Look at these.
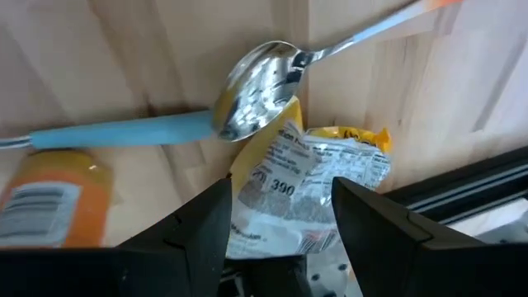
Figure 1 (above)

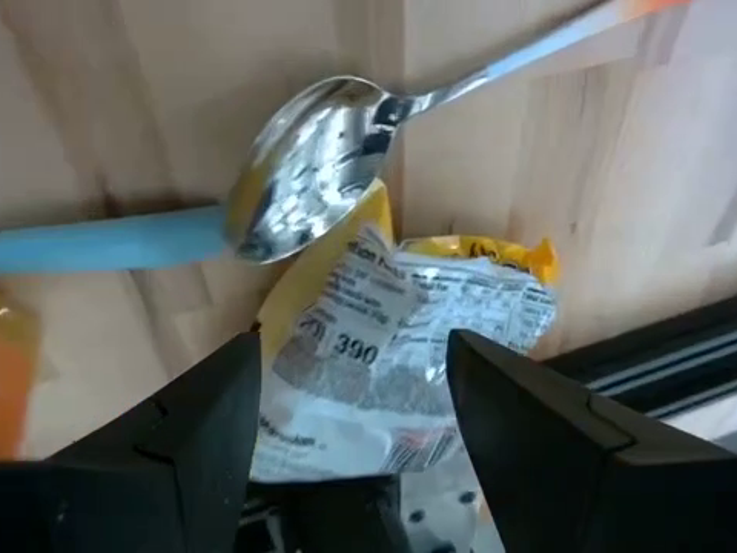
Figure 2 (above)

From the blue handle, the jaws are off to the right as seen in the photo.
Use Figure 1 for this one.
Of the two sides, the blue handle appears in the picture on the left.
